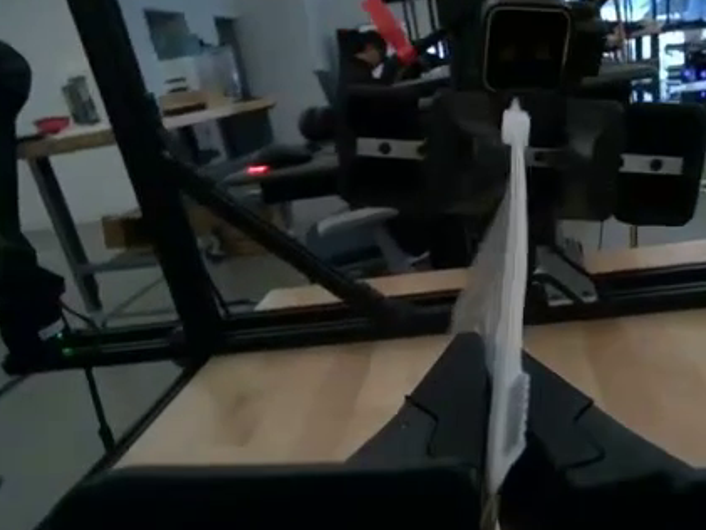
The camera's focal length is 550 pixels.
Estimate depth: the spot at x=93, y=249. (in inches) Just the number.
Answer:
116.8
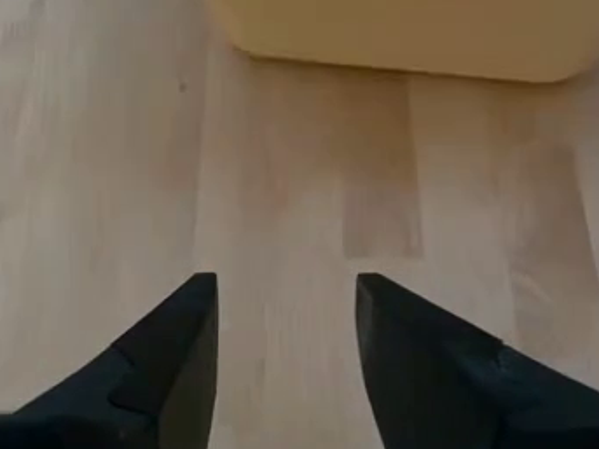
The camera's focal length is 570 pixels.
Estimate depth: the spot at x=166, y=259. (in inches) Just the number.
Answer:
13.1
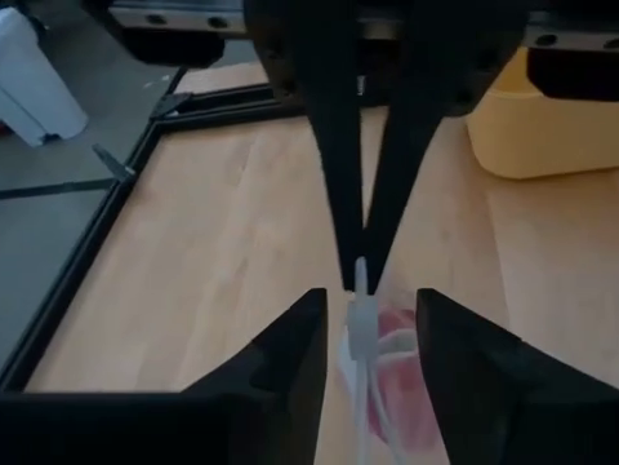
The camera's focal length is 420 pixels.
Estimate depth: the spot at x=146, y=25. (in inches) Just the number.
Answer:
5.2
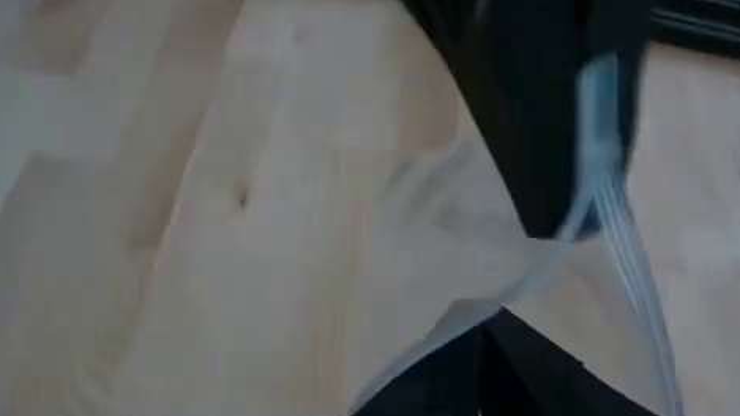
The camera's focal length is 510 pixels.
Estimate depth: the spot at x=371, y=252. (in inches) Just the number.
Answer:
12.2
